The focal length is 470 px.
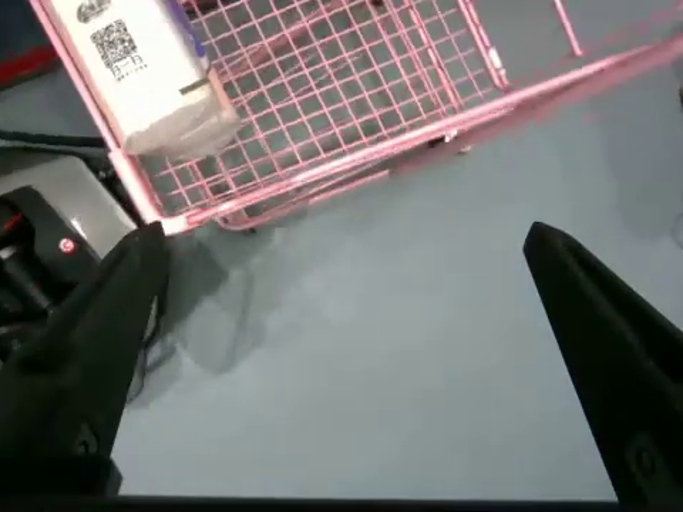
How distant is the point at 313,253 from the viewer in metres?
1.046

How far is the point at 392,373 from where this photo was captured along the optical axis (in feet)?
3.620

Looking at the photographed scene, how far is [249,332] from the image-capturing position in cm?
105.3

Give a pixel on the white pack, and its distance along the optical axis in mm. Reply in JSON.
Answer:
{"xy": [145, 64], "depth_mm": 323}

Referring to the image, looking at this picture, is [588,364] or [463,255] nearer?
[588,364]

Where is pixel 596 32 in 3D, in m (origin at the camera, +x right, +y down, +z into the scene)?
(0.581, -0.514, 1.116)

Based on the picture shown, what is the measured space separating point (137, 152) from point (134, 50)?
2.86 inches

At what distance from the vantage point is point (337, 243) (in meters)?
1.053

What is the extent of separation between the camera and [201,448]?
107.2cm

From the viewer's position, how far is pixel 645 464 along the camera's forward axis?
80 millimetres

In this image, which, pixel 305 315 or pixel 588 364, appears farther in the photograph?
pixel 305 315

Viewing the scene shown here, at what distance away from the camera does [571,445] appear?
117.8cm

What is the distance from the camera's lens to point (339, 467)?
3.668 ft

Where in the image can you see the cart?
[337,86]

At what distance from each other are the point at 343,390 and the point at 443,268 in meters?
0.365

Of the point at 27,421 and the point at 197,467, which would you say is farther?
the point at 197,467

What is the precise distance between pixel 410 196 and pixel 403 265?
15.5 cm

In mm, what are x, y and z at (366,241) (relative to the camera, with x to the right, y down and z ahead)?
(50, -33, 1063)

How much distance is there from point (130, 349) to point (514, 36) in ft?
3.974
